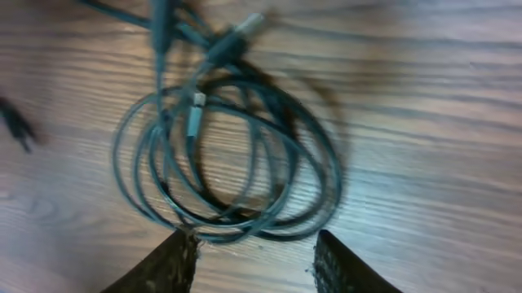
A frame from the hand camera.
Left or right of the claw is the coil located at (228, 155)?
left
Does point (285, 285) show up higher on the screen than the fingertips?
no
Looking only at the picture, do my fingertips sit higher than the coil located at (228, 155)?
no
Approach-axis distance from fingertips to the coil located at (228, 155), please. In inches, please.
3.0
